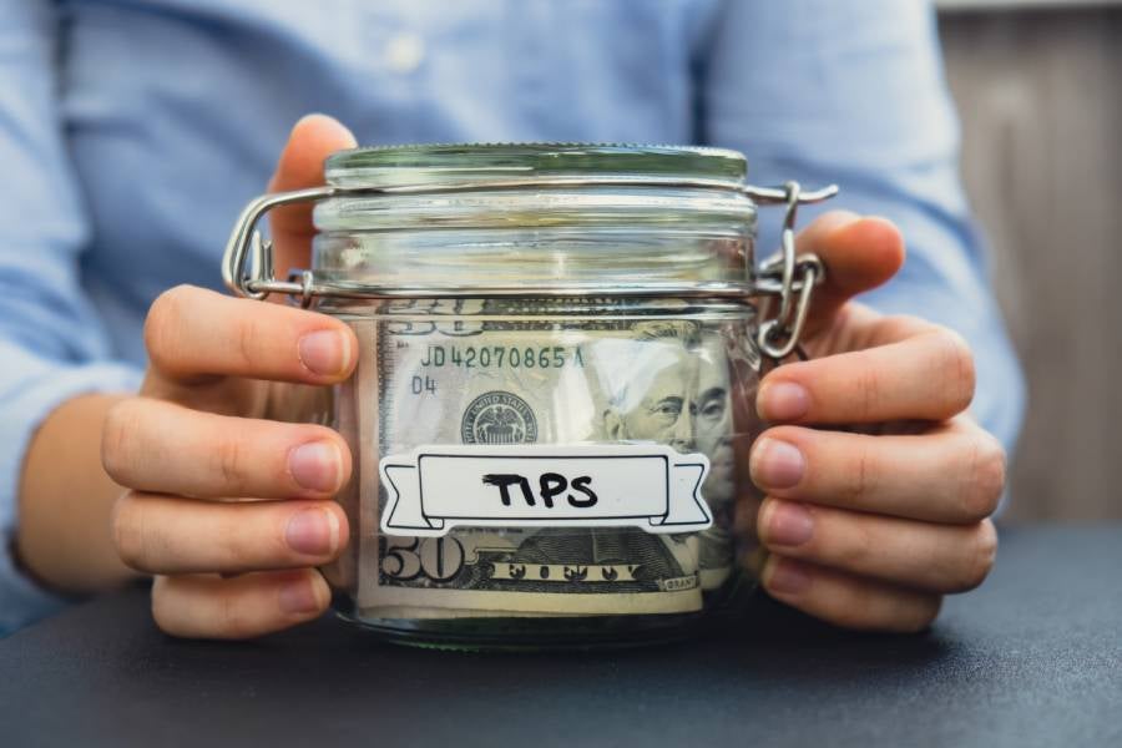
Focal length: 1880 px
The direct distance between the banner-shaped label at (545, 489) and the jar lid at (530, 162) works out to 7cm.
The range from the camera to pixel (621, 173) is 40cm.
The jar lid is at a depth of 40cm.
